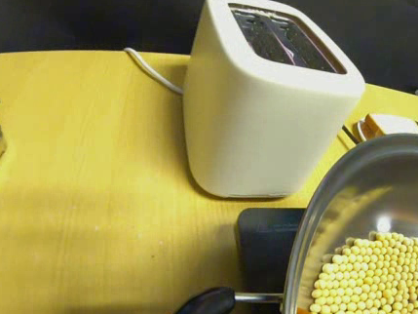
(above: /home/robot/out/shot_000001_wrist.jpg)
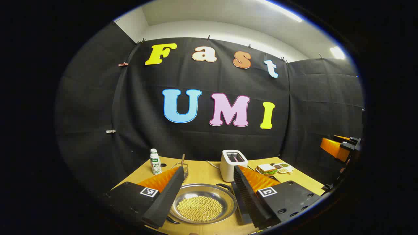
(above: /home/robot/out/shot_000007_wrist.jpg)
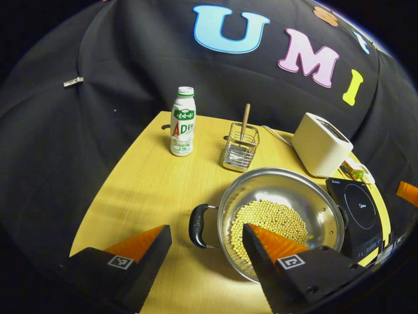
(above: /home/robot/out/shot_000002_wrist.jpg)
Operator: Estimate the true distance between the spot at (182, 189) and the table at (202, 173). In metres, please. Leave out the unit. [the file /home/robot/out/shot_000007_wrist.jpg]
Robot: 0.237
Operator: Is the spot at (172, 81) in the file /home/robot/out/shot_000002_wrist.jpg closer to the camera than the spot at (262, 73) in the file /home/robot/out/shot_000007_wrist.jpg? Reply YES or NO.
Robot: YES
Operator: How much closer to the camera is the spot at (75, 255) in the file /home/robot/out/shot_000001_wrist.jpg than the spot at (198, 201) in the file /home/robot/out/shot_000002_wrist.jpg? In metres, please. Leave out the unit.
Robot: 0.053
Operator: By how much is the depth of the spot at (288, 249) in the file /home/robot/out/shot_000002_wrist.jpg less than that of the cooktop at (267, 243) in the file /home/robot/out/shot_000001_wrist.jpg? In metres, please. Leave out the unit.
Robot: 0.156
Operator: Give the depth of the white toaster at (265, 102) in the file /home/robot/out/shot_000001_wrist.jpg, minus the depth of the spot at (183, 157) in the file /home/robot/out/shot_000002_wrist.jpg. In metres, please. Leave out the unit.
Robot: -0.191
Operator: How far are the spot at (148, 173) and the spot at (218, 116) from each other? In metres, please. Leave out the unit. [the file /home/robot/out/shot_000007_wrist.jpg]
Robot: 0.748
